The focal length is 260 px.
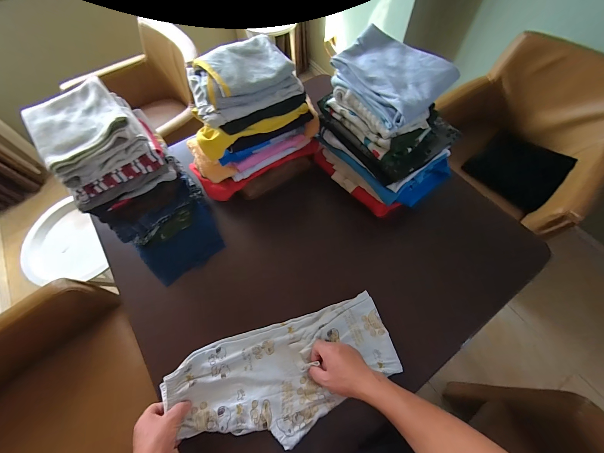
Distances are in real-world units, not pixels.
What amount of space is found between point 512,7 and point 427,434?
1.83 meters

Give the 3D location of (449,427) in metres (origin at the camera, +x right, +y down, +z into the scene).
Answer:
(0.212, 0.290, 0.370)

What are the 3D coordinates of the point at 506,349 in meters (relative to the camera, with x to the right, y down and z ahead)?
(1.031, 0.620, 1.289)

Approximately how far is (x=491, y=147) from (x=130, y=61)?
5.931 ft

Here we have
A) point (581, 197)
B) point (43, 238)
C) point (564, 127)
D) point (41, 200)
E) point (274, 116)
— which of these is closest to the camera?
point (274, 116)

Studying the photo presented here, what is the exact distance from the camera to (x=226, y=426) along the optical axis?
0.51 metres

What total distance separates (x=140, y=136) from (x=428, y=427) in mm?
758

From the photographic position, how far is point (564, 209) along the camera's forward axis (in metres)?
0.89

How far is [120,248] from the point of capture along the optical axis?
0.70m

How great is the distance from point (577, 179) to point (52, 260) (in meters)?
2.04

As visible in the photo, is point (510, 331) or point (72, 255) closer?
point (72, 255)

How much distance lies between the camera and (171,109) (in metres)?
1.55

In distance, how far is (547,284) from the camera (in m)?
1.49

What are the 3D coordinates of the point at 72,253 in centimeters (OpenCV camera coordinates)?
(-92.8, 11.0, 103.6)

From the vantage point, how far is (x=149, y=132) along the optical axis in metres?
0.65

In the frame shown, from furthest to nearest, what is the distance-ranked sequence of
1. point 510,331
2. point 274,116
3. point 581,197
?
point 510,331 → point 581,197 → point 274,116

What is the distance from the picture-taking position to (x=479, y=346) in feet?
4.22

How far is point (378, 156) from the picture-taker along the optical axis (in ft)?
1.91

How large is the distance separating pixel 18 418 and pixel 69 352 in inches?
7.92

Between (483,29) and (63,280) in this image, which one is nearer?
(63,280)

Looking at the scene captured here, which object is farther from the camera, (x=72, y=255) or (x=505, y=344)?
(x=505, y=344)

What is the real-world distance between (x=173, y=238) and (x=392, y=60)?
668 millimetres

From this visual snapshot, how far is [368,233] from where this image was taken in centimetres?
89.9
